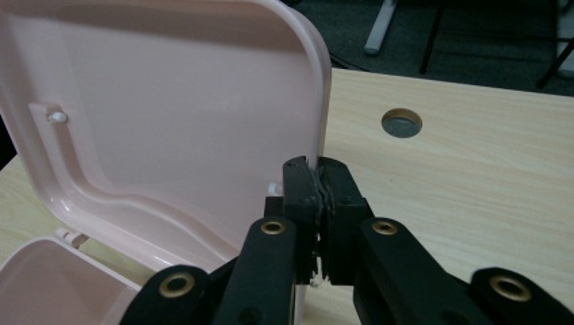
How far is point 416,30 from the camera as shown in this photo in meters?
1.394

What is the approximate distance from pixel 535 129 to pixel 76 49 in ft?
1.486

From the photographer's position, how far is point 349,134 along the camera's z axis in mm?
378

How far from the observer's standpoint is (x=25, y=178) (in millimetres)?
432

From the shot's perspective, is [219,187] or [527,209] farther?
[527,209]

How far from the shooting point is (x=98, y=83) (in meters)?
0.194

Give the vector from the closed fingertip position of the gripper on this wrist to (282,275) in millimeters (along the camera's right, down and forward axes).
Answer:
(-10, 14, -56)

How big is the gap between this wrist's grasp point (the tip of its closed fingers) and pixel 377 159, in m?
0.260

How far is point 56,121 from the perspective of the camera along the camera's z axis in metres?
0.206

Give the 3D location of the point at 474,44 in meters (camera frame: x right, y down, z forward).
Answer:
(0.828, -0.523, 1.279)

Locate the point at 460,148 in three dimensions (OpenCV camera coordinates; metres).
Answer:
(0.205, -0.017, 0.342)

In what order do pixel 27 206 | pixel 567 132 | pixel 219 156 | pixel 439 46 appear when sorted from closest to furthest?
pixel 219 156 → pixel 567 132 → pixel 27 206 → pixel 439 46

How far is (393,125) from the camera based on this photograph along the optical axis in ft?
1.241

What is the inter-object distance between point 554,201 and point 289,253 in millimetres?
354

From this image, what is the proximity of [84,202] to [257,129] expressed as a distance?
0.531 feet

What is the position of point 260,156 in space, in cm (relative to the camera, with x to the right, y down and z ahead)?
(-1.4, -0.4, 16.8)

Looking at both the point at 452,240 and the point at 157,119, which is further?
the point at 452,240

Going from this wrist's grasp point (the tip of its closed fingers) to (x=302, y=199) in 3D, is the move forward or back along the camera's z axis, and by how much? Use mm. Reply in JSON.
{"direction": "back", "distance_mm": 32}

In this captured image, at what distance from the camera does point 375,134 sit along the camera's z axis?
371 mm

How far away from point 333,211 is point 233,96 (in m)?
0.105

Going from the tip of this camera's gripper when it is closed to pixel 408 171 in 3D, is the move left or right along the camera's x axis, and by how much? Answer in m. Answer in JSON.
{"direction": "right", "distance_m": 0.132}

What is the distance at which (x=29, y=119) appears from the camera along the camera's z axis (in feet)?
0.669

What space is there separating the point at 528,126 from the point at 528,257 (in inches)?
6.33

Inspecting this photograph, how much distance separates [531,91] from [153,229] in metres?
1.395

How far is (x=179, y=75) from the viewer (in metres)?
0.169

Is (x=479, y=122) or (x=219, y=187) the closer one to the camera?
(x=219, y=187)

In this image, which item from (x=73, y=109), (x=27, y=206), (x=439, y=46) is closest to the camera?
(x=73, y=109)
